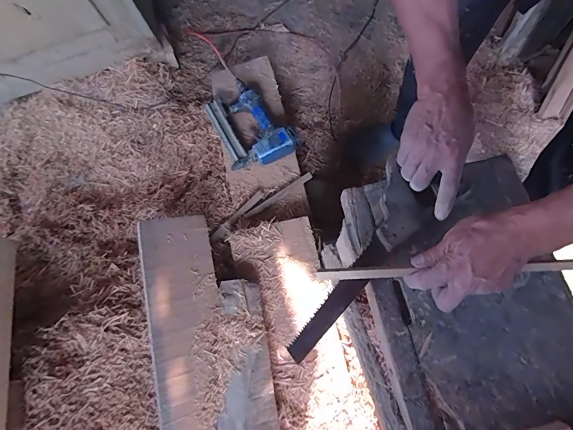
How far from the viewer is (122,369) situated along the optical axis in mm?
628

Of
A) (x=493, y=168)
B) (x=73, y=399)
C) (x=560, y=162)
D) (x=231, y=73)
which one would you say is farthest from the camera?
(x=231, y=73)

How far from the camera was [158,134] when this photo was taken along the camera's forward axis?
2.950 ft

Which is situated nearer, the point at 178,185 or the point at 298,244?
the point at 298,244

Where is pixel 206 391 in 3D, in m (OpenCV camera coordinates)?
(-0.139, 0.305, 0.596)

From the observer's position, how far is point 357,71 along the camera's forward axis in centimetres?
105.8

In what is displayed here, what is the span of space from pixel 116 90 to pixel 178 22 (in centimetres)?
38.2

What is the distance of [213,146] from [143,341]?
48.5 cm

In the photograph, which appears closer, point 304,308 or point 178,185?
point 304,308

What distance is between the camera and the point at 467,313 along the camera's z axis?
44.8 centimetres

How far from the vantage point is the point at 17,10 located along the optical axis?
716 mm

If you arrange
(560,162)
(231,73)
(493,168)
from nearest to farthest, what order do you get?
(493,168), (560,162), (231,73)

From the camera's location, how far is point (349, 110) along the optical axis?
1037 millimetres

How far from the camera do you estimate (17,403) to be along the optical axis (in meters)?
0.57

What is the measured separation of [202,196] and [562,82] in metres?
1.04

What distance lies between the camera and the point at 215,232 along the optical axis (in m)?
0.76

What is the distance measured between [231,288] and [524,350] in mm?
472

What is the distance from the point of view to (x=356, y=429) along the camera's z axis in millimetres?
632

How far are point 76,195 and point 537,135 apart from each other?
133.8 cm

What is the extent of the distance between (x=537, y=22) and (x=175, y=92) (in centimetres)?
113.1

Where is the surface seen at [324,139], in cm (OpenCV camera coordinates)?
(11.9, -23.5, 100.2)

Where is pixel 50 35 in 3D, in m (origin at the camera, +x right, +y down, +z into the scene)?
(-0.586, -0.446, 0.804)

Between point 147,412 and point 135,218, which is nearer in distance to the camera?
point 147,412
